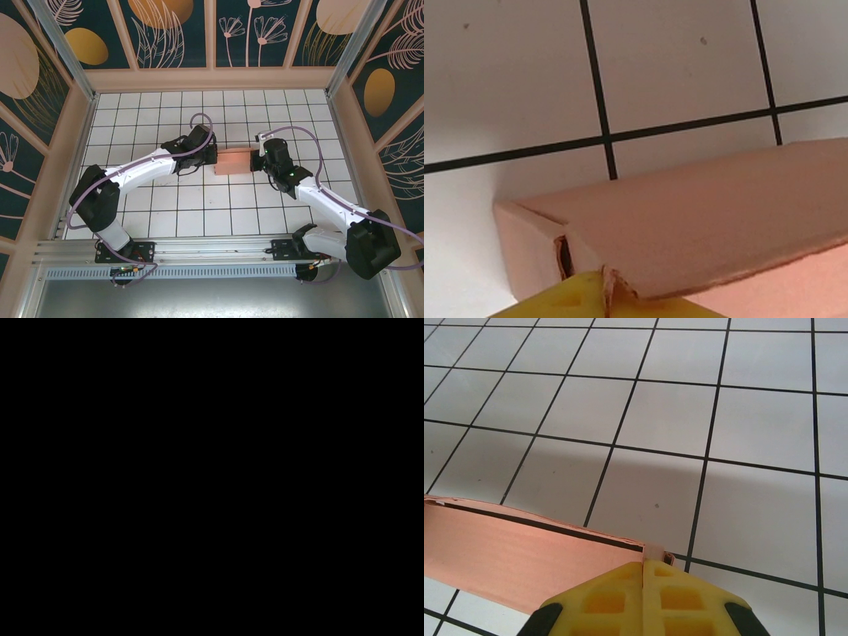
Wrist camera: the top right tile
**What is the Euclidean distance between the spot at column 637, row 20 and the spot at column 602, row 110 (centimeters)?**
4.9cm

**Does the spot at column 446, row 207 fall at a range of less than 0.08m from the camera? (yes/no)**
no

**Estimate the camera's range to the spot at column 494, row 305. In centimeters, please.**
19.9cm

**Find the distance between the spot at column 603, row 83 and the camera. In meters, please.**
0.225m

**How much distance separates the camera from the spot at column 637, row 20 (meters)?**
0.234m

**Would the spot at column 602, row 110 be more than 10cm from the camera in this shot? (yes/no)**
yes

